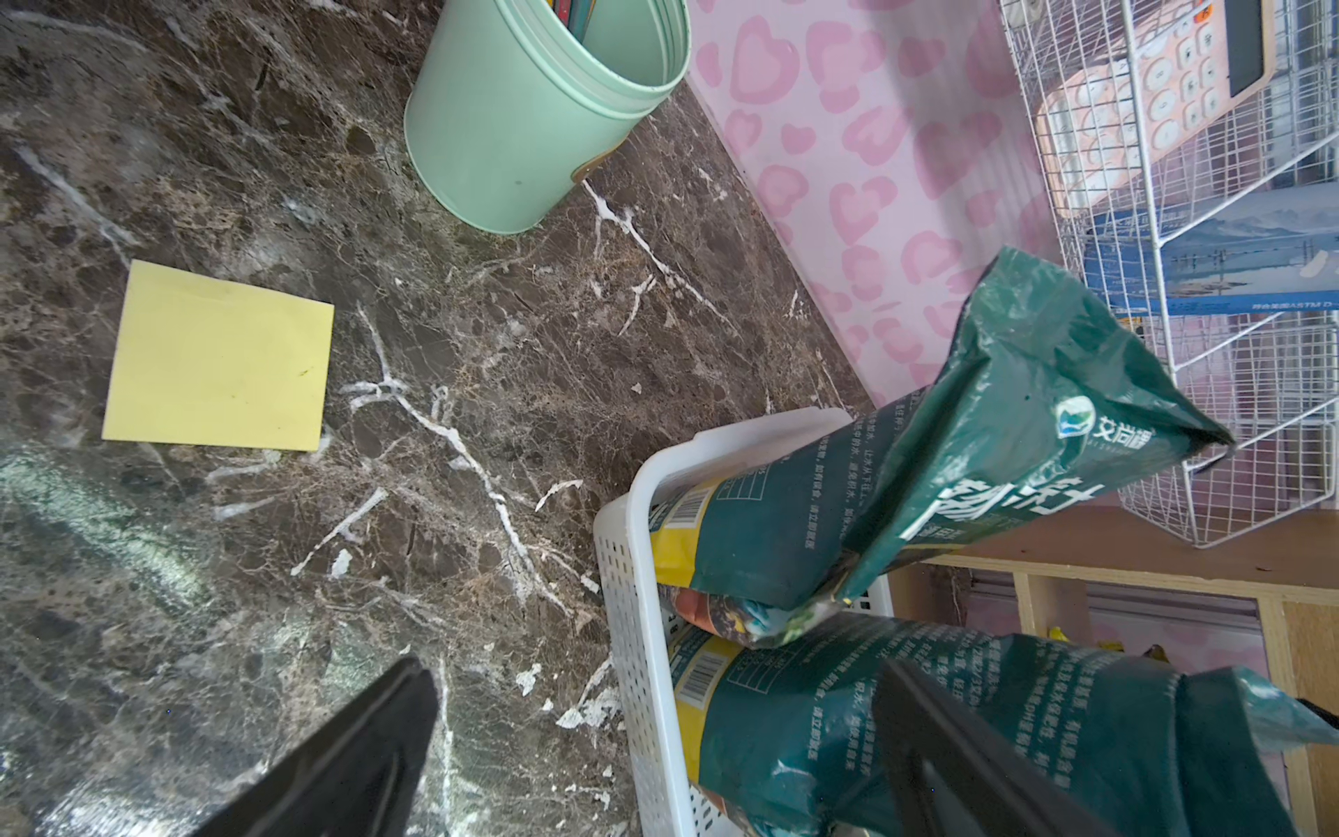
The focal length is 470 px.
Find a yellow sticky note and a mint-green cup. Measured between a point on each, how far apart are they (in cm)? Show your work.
Yellow sticky note: pixel (220, 361), depth ≈ 23.1 cm
Mint-green cup: pixel (527, 102), depth ≈ 22.9 cm
Difference in the image plane ≈ 19.3 cm
Depth difference = 23.1 - 22.9 = 0.2 cm
Total distance = √(difference in the image plane² + depth difference²) = √(19.3² + 0.2²) = 19.3 cm
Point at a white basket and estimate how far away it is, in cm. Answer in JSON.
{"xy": [732, 448], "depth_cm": 30.6}
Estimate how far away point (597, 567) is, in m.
0.35
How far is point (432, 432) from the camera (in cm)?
29.1
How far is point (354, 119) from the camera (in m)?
0.28
